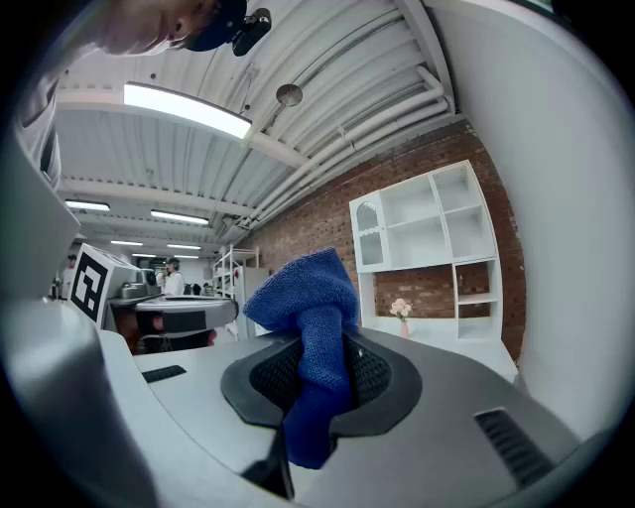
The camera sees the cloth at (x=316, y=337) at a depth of 3.3 in.
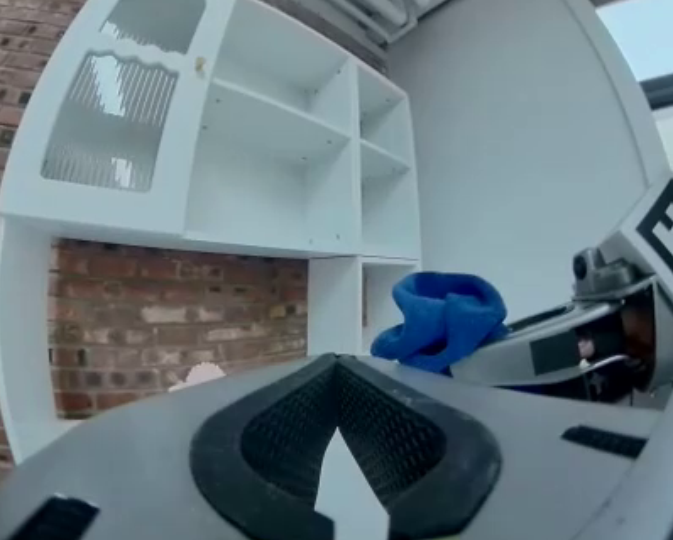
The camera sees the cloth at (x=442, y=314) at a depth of 5.3 in.
